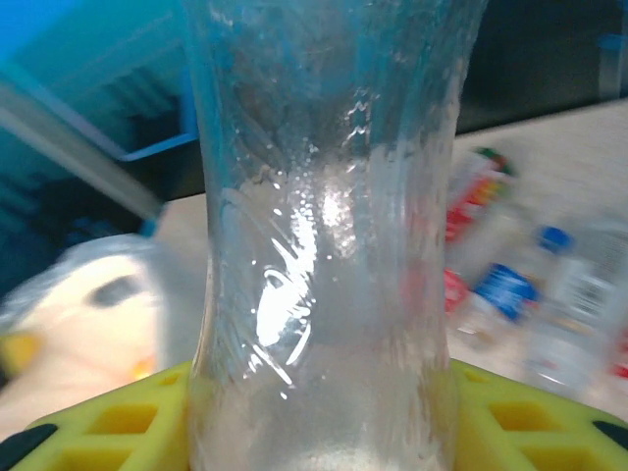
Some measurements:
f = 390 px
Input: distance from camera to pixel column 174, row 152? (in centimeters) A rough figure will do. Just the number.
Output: 78
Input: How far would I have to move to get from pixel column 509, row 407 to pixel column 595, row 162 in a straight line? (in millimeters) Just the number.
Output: 518
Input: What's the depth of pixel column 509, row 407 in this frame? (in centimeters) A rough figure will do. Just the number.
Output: 7
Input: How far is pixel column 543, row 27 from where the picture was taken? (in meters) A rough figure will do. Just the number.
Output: 0.44
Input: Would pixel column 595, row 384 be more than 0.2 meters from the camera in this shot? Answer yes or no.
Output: Yes.
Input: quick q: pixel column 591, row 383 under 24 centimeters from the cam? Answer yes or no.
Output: No.
